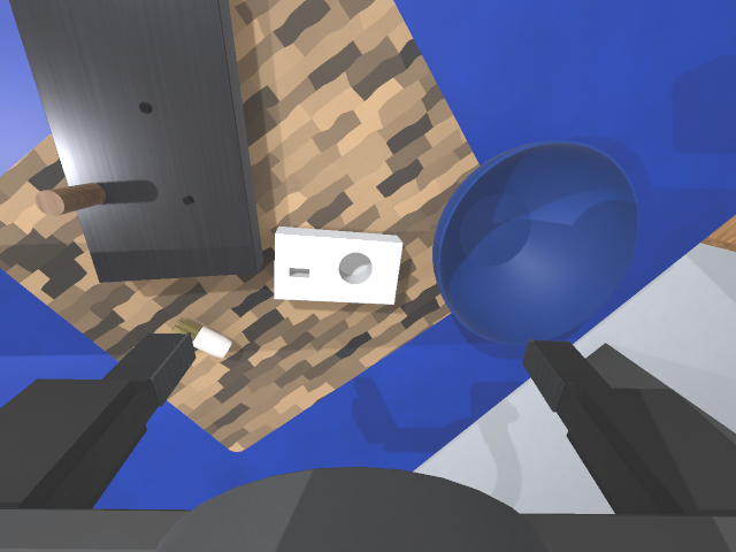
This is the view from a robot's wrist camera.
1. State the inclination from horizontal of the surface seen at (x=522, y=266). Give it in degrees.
40
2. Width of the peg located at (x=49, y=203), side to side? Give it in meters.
0.011
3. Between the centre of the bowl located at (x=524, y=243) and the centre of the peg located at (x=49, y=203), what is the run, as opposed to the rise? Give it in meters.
0.238
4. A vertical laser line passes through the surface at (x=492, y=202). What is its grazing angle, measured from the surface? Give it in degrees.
90
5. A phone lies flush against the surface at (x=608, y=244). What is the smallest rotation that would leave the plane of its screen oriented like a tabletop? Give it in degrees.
75
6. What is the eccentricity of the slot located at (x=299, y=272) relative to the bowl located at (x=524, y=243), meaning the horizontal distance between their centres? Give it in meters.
0.135
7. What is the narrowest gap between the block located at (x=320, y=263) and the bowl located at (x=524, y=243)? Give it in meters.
0.020
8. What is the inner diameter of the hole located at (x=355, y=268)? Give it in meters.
0.021
